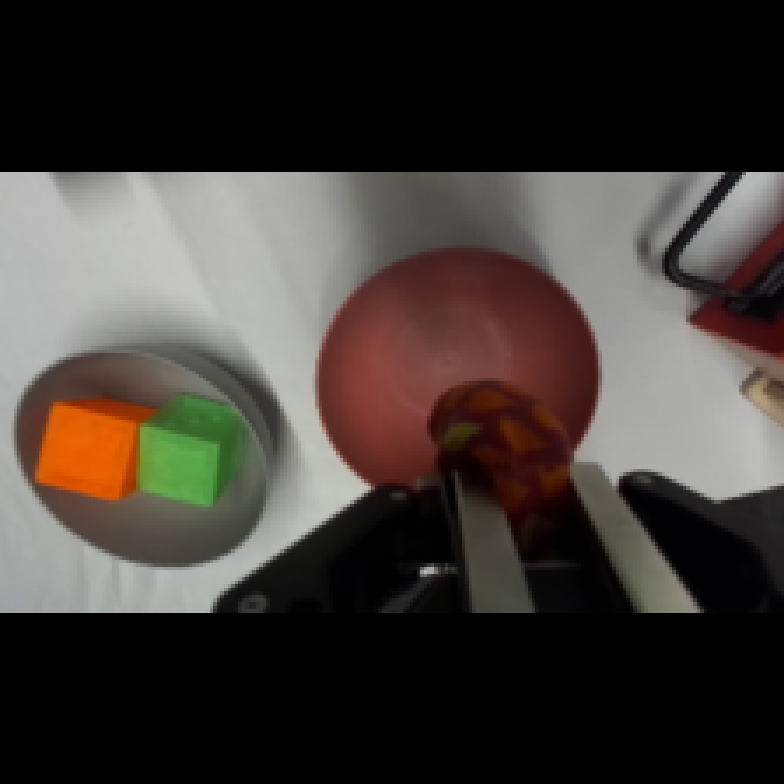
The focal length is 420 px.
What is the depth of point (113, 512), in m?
0.339
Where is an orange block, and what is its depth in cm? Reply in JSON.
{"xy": [92, 446], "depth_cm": 28.4}
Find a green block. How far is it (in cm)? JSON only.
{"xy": [190, 449], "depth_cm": 29.5}
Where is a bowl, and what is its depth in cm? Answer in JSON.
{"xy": [141, 530], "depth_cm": 34.3}
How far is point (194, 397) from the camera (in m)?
0.334
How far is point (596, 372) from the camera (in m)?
0.253
